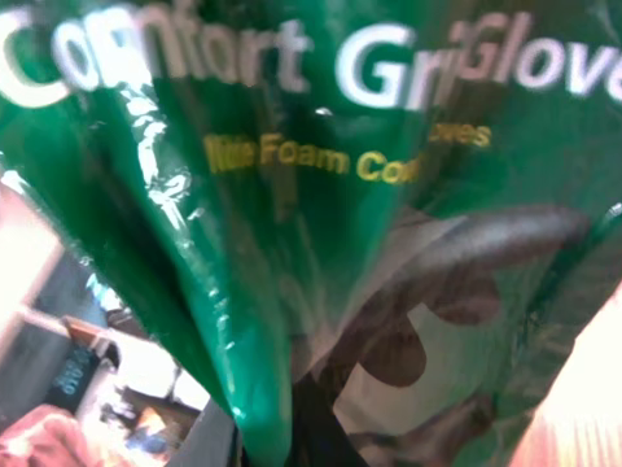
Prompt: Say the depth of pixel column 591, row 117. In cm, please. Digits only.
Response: 7.5

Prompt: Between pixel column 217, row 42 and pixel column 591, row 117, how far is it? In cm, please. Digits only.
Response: 6.3

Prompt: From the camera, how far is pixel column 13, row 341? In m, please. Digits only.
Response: 2.599

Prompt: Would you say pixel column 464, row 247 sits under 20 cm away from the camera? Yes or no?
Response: Yes.

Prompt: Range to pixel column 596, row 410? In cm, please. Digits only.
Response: 23.7

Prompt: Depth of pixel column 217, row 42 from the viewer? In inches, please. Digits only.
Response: 2.3

